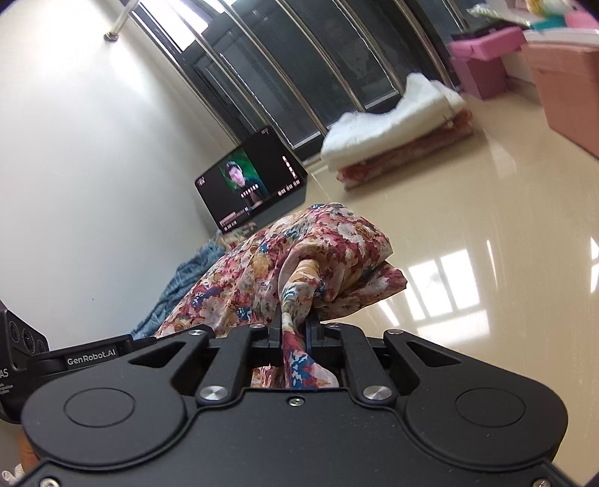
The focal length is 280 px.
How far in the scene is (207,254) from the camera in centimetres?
60.3

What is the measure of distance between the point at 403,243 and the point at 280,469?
0.967 feet

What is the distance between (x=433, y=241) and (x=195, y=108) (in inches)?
35.99

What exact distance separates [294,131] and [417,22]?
0.499 metres

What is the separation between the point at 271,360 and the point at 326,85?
759 mm

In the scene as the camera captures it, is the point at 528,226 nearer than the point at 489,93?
Yes

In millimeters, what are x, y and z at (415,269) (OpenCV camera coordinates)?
(120, 26, 259)

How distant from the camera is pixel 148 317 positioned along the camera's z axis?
1.538 ft

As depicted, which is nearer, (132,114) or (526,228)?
(526,228)

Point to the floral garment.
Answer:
(300, 258)

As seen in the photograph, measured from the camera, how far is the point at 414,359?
0.219 ft

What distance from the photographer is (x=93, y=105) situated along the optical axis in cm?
56.0

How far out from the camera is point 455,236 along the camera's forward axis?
0.253 meters

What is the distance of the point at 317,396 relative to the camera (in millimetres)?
56

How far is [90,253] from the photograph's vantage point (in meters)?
0.497

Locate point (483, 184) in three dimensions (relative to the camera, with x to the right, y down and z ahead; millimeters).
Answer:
(230, -72, 278)

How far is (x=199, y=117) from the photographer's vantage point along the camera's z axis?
2.906 feet

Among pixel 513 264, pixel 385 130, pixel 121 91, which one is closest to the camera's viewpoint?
pixel 513 264
